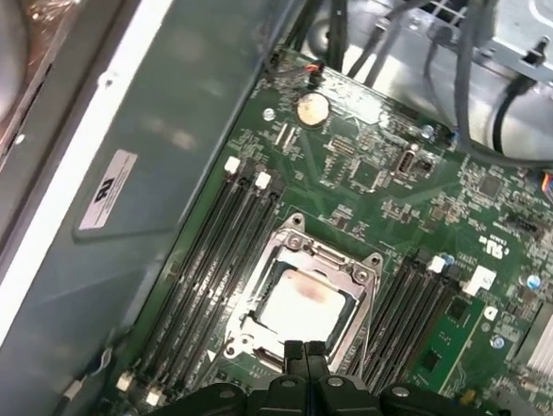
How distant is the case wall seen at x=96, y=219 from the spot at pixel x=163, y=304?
11.9 centimeters
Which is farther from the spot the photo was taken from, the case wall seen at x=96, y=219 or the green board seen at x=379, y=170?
the green board
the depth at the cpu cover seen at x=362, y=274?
23.0 centimeters
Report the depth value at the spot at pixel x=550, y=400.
23.1 centimeters
